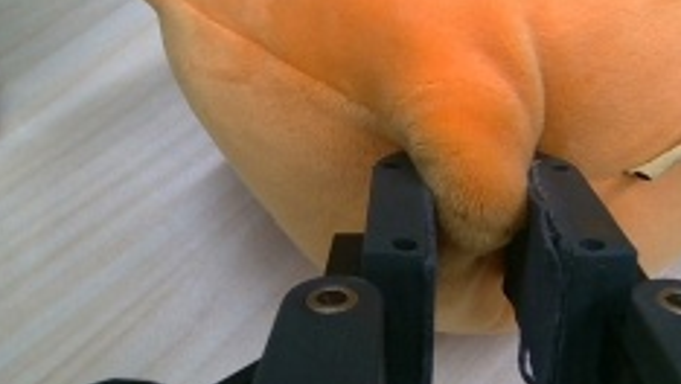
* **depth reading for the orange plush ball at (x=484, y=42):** 3.4 inches.
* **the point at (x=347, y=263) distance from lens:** 3.3 inches.
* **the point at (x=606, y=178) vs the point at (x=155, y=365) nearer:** The point at (x=606, y=178).
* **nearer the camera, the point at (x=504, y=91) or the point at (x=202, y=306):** The point at (x=504, y=91).
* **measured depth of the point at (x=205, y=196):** 7.3 inches.
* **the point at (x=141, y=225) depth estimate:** 7.1 inches.
